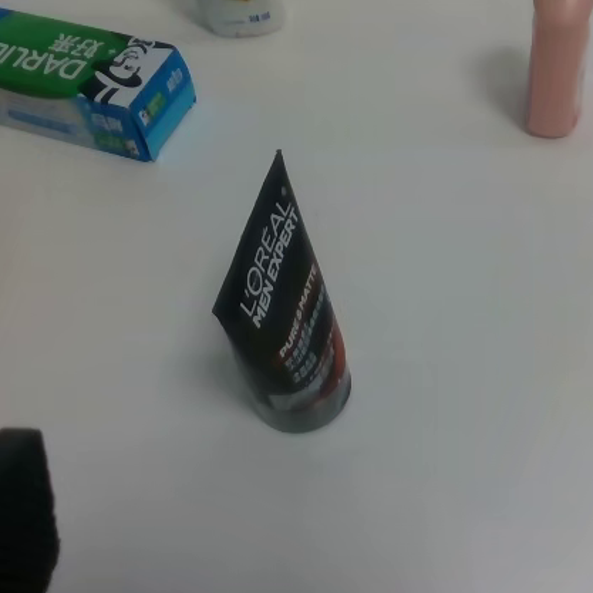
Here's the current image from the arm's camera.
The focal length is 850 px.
[request] Give the lateral move that would center the gripper on the toothpaste box at pixel (90, 87). A rough figure will do.
[reply] 173 millimetres to the left
[request] Along the gripper's pointing direction, would the toothpaste box at pixel (90, 87) lie beyond a 300 millimetres advance? Reply YES or NO.
[reply] YES
